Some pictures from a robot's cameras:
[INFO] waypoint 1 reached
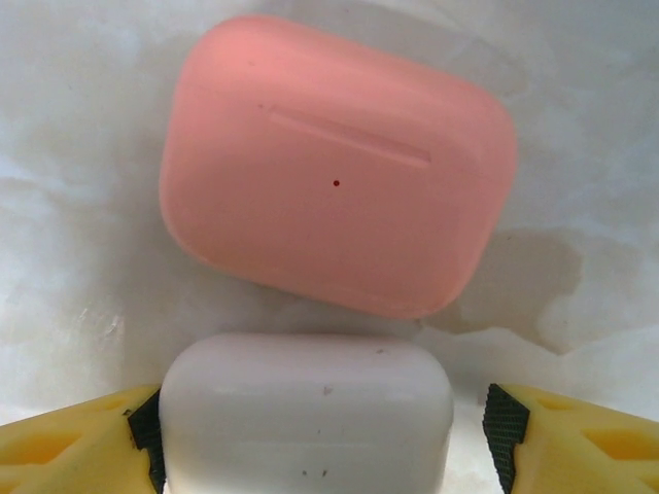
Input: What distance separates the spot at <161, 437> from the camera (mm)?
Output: roughly 85 mm
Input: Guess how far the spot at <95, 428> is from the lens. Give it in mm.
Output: roughly 69 mm
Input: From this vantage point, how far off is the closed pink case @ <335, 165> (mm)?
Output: roughly 63 mm
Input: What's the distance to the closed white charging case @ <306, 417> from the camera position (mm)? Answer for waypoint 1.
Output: roughly 74 mm
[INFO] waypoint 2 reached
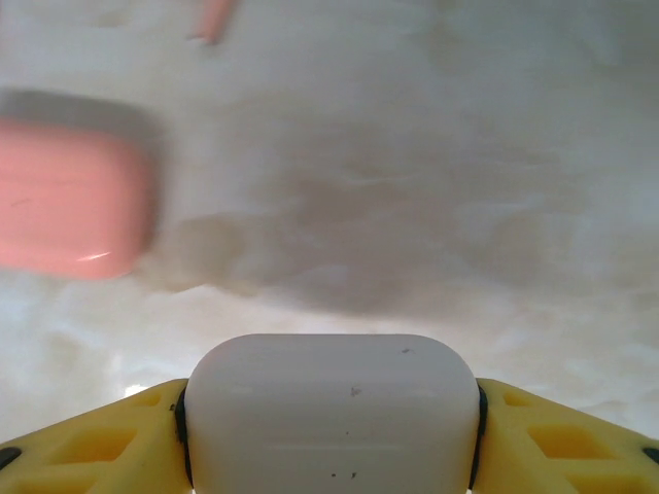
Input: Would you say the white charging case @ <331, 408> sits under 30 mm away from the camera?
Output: no
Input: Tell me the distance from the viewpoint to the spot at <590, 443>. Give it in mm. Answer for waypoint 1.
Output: roughly 63 mm
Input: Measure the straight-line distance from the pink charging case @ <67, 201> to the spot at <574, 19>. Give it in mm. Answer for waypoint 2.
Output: roughly 158 mm
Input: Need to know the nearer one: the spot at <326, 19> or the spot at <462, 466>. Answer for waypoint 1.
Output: the spot at <326, 19>
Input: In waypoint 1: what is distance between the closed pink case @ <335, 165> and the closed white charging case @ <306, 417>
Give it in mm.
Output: roughly 45 mm
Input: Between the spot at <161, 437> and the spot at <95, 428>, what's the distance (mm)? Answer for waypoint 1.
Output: roughly 18 mm
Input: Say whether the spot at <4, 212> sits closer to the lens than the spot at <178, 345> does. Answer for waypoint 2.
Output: yes
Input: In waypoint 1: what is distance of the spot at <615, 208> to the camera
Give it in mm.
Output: roughly 86 mm
